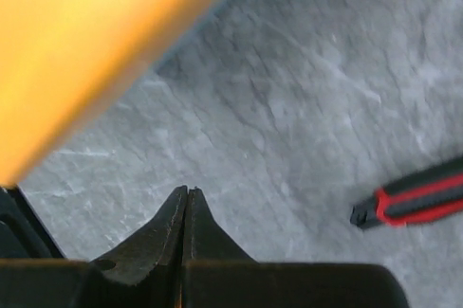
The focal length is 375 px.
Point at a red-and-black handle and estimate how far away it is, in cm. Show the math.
Location: (435, 194)
Endpoints: (419, 172), (436, 220)
Size in the image = sqrt((436 - 419)^2 + (220 - 172)^2) = 51 px
Physical size: about 3.2 cm
Depth = focal length * physical size / size in the image = 375 * 3.2 / 51 = 23.5 cm
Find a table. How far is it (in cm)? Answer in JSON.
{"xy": [317, 66], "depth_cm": 21.8}
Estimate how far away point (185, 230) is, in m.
0.099
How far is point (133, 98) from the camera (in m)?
0.245
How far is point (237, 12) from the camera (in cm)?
21.3
